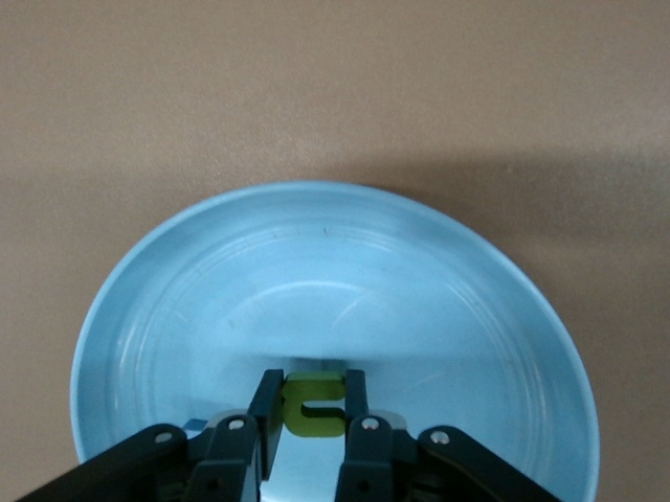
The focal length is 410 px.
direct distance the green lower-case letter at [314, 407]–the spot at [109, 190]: 13cm
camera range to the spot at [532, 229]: 15cm
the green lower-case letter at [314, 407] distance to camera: 15cm
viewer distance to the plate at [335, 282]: 16cm
